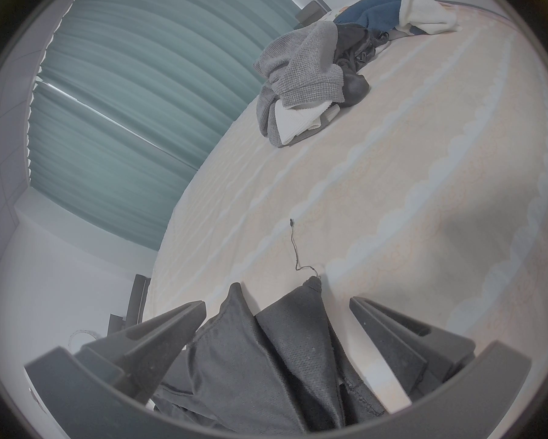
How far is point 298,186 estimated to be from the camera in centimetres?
18.5

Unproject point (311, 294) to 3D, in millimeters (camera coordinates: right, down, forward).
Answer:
(27, 55, 106)

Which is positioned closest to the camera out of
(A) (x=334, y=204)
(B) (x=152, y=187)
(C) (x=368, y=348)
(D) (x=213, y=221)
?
(C) (x=368, y=348)

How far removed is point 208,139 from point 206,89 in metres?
0.426

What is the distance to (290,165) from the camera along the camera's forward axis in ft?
0.709

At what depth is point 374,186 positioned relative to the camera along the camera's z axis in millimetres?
117

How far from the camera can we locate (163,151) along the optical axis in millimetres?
1233

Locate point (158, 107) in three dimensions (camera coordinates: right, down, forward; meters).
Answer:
(-0.972, -0.951, 0.960)

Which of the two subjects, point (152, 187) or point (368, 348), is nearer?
point (368, 348)

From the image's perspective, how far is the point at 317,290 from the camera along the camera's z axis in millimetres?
107

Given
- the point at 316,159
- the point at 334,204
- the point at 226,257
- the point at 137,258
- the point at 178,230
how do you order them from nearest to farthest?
the point at 334,204 → the point at 316,159 → the point at 226,257 → the point at 178,230 → the point at 137,258

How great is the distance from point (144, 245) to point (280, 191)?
2673 mm

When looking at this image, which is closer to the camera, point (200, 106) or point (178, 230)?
point (178, 230)

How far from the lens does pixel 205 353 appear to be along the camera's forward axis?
164 mm

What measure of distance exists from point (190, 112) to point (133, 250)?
2.023 meters

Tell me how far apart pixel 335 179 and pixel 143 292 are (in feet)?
8.154

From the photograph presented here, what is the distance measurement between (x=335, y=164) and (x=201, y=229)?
349 mm

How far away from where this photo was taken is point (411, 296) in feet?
0.228

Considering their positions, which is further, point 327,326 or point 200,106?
point 200,106

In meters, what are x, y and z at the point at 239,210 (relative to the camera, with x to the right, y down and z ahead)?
(-0.061, -0.017, 0.270)

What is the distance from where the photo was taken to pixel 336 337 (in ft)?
0.290

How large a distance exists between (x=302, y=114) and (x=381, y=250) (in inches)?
7.60

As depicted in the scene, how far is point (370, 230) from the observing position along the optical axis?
107 millimetres
